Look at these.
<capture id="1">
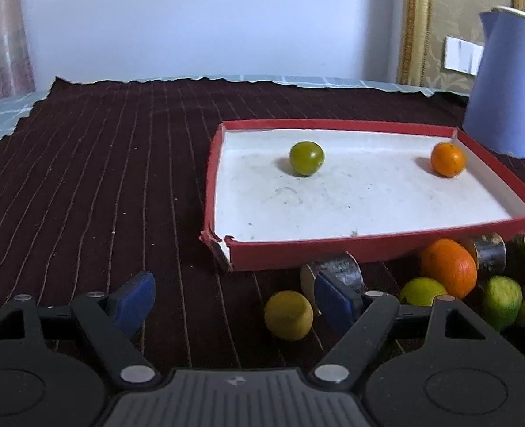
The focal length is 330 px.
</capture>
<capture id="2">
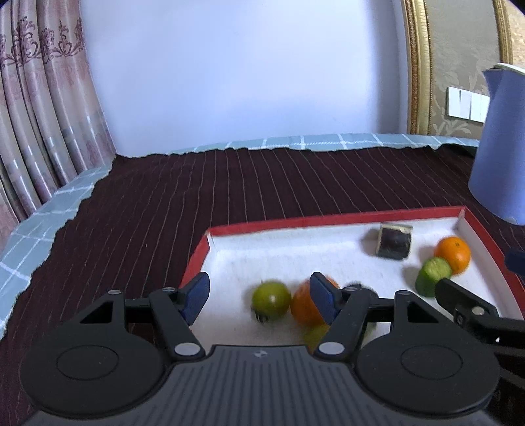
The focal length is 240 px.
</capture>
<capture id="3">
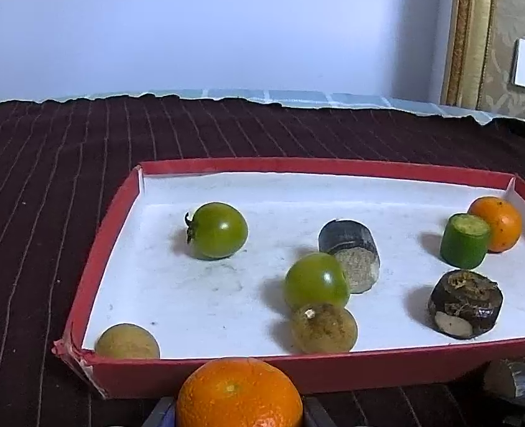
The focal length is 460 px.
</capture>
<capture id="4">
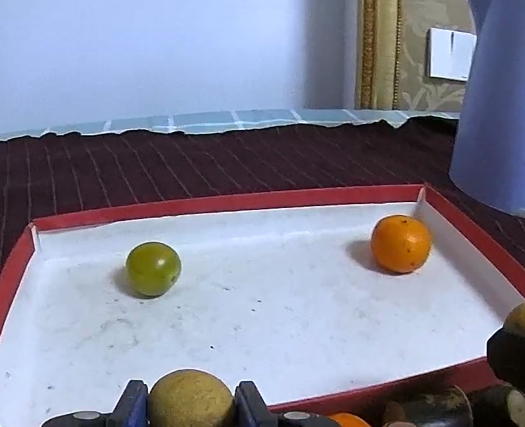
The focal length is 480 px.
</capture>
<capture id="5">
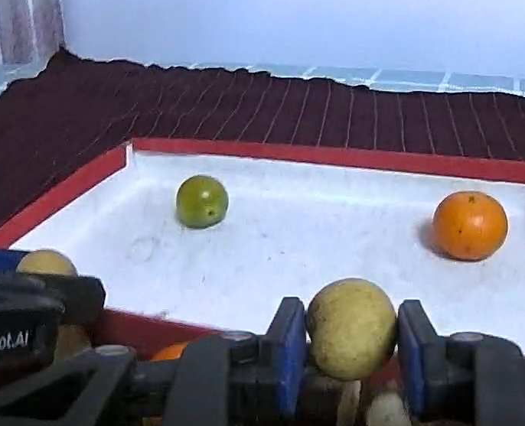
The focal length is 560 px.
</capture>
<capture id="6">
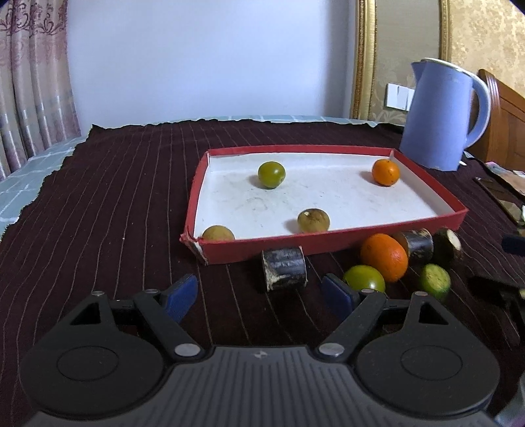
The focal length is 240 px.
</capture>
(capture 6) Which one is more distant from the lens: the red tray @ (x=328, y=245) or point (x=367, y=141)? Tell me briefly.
Point (x=367, y=141), it's more distant.
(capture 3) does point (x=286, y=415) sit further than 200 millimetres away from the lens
Nope
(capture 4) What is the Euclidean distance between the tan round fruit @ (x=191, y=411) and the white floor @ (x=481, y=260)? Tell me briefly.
I'd say 268 millimetres.
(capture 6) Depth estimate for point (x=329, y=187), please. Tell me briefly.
Somewhere near 320 millimetres.
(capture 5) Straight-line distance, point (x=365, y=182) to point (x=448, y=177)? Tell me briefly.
About 56 millimetres, straight-line.
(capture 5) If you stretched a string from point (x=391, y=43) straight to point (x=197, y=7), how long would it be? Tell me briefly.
approx 409 millimetres
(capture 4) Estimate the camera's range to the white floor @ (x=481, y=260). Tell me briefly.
I'd say 325 millimetres.
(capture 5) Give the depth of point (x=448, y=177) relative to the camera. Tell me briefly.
The camera is 365 millimetres from point (x=448, y=177).
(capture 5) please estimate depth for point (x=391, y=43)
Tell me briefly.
Somewhere near 938 millimetres.
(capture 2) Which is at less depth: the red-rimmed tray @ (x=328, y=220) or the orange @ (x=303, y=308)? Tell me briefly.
It looks like the orange is nearer.
